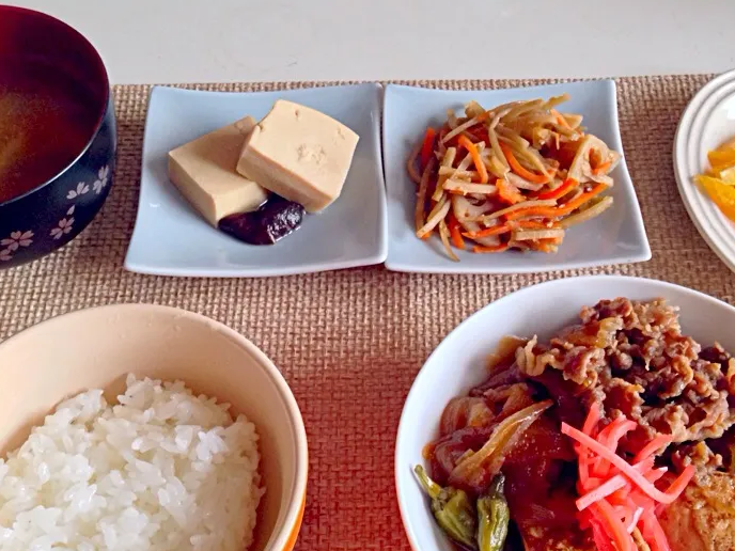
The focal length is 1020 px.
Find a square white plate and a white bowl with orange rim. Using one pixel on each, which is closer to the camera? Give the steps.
Square white plate: pixel (577, 242), depth ≈ 39.4 cm
White bowl with orange rim: pixel (25, 404), depth ≈ 31.4 cm
Comparison: 31.4 < 39.4
Closer to the camera: white bowl with orange rim
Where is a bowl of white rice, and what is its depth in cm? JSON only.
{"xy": [105, 493], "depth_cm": 30.4}
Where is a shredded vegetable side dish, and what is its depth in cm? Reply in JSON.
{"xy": [510, 178], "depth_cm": 40.0}
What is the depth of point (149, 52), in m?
0.469
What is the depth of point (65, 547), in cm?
29.5
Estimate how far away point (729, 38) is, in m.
0.484
